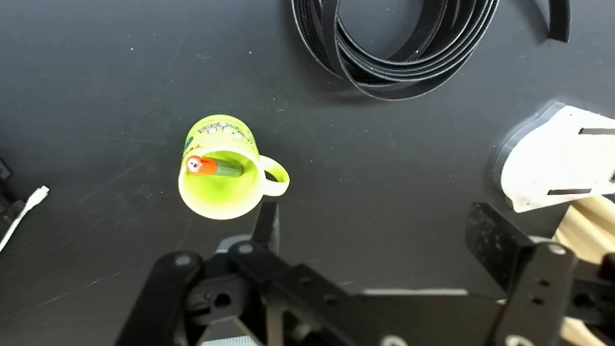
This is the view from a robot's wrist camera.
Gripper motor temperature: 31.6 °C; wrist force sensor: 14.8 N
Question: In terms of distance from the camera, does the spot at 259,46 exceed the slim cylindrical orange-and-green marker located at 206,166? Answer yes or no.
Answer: yes

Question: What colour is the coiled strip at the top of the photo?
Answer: The coiled strip is black.

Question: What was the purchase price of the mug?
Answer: The photo cannot show that.

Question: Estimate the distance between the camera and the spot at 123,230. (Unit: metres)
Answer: 0.468 m

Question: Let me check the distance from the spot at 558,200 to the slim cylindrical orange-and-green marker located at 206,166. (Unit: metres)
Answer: 0.576 m

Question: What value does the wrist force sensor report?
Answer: The wrist force sensor reports 14.8 N.

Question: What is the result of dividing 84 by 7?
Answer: The result of dividing 84 by 7 is 12.

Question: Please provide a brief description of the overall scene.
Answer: A dark surface is viewed from above, with a mug lying on it and a small cylindrical item resting inside the mug. A coiled black strip lies near the top, a white object is at the right, and part of a white cable is visible at the left. The black jaws of a gripper extend into the lower part of the view.

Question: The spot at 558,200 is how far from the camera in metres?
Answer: 0.590 m

